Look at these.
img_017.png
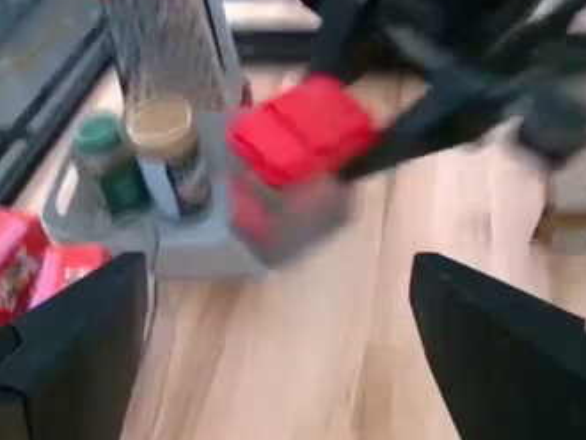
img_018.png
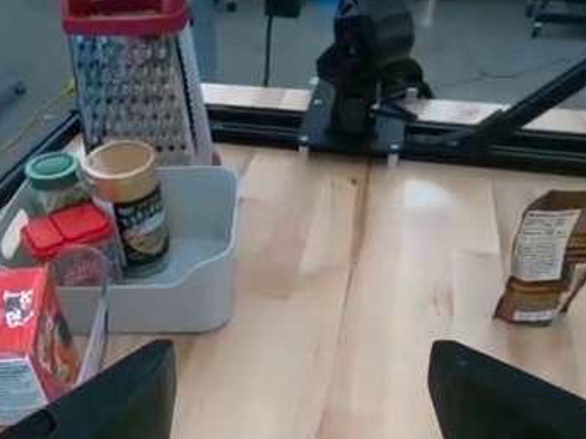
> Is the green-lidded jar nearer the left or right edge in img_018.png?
left
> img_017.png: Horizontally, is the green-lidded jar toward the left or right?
left
